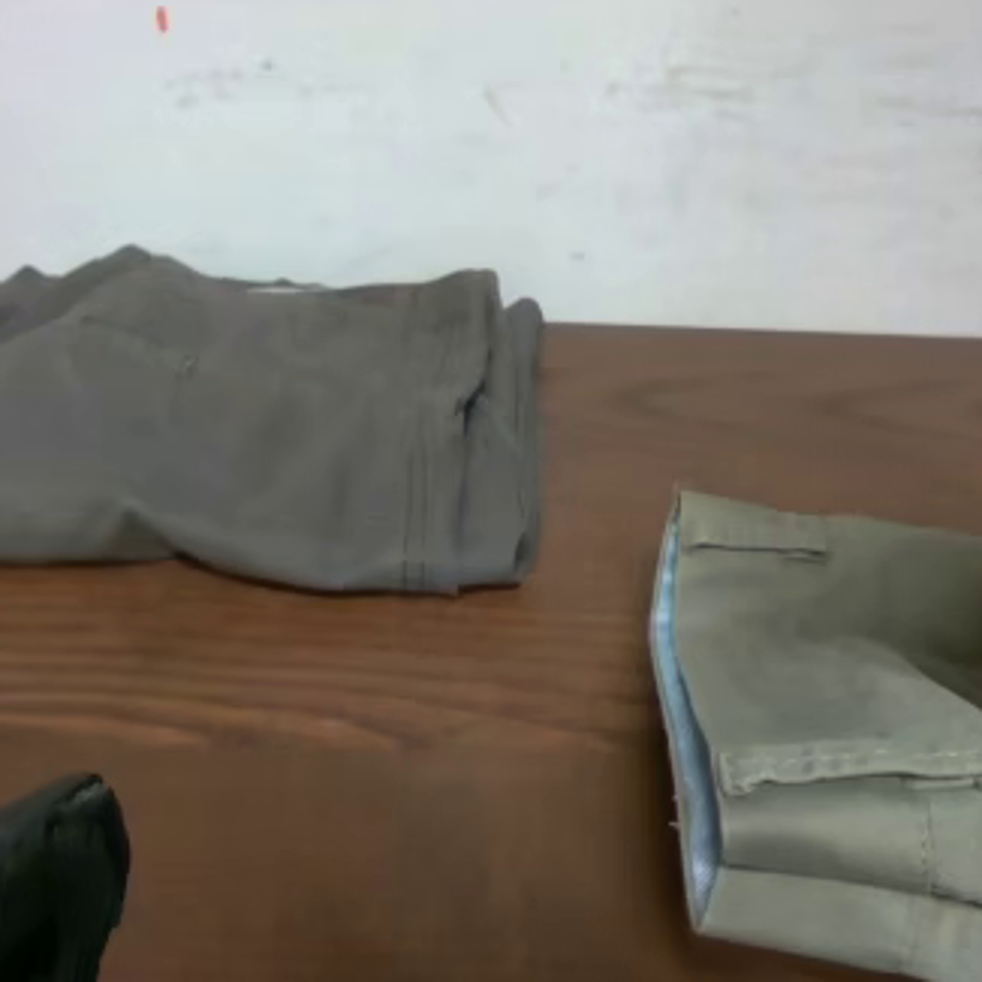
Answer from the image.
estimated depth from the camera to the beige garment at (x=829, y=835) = 23cm
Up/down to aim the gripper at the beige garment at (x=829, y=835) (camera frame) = Down
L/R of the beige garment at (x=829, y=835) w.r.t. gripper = Right
